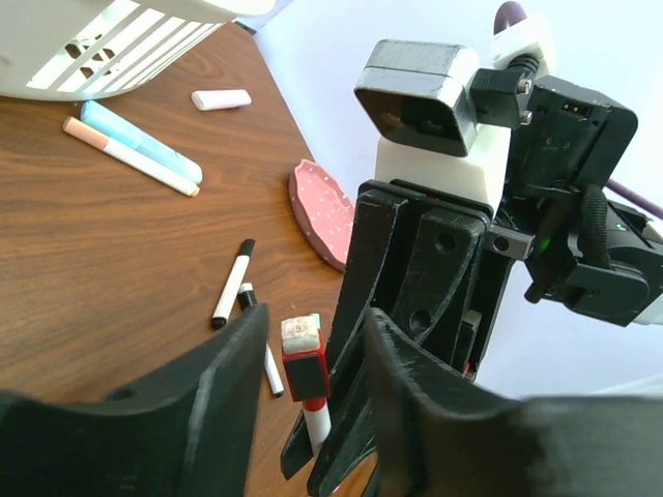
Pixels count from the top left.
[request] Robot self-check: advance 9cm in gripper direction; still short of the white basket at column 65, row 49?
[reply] Yep.
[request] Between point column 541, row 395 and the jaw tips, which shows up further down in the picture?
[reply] In the picture, point column 541, row 395 appears further down.
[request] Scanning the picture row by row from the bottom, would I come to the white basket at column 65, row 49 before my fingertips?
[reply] Nope.
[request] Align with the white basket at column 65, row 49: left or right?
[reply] I'd say left.
